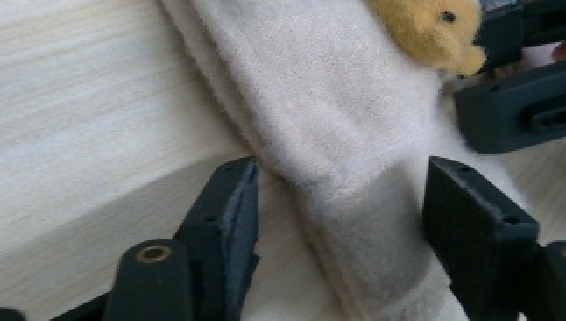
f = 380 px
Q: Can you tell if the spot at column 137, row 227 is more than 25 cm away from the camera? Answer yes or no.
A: No.
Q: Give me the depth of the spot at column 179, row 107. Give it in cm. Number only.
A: 11.7
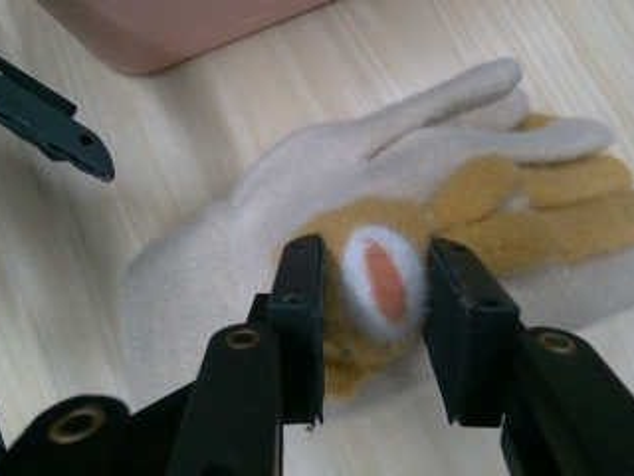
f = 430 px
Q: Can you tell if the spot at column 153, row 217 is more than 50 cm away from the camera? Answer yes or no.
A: No.
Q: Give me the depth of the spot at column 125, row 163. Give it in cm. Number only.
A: 20.5
